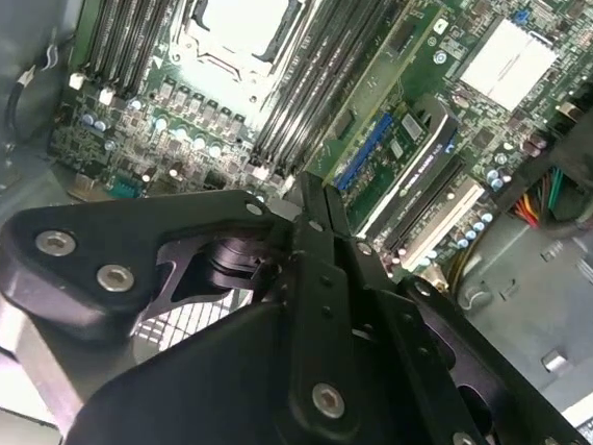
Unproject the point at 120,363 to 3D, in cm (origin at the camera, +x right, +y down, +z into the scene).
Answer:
(-3.0, 2.4, 6.9)

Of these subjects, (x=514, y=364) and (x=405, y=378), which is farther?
(x=514, y=364)

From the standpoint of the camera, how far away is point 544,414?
94 millimetres

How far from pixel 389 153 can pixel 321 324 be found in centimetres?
19.1

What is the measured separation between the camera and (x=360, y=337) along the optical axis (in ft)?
0.317

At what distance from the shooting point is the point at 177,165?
0.999ft

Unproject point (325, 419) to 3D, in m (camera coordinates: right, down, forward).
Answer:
(0.004, 0.030, 0.062)

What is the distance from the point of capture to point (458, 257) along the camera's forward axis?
0.340 meters

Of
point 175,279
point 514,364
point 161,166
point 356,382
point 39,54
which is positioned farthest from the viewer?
point 161,166

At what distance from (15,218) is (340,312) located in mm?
65

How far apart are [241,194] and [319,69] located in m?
0.174

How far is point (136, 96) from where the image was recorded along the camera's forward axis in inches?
11.00

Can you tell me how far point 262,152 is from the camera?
0.977 feet

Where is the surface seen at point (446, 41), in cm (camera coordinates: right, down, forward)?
(9.5, -11.4, 25.9)

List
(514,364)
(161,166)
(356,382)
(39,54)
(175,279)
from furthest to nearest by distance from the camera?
(161,166), (514,364), (39,54), (175,279), (356,382)

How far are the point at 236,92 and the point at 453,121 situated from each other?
141mm

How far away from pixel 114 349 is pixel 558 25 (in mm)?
301

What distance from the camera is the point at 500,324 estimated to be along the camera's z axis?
0.282 meters

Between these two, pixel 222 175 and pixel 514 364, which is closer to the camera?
pixel 514 364

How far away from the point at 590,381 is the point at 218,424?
0.757 feet

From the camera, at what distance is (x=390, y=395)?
8.1 cm

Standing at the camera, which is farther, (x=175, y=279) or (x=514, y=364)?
(x=514, y=364)

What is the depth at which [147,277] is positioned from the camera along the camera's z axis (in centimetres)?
7.7
